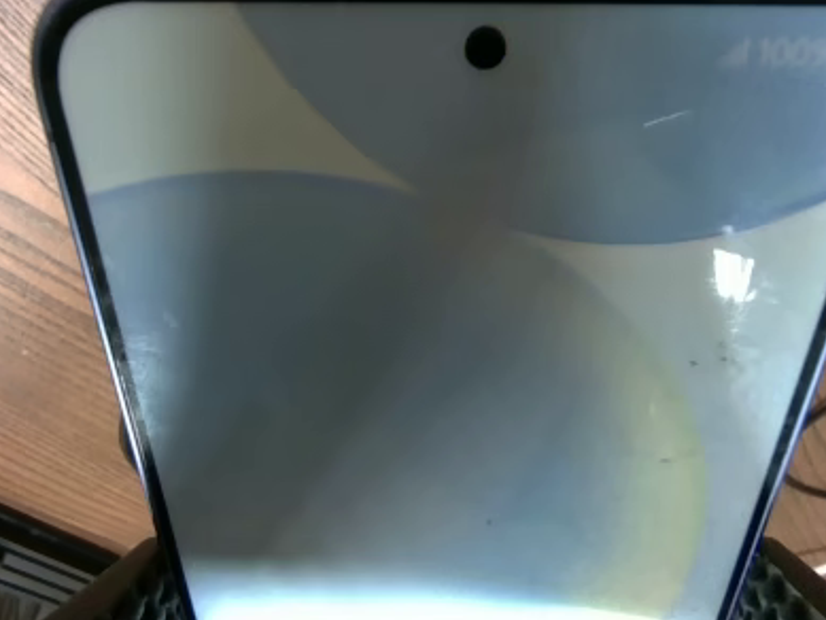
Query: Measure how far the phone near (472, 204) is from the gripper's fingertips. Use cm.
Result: It's 6 cm.
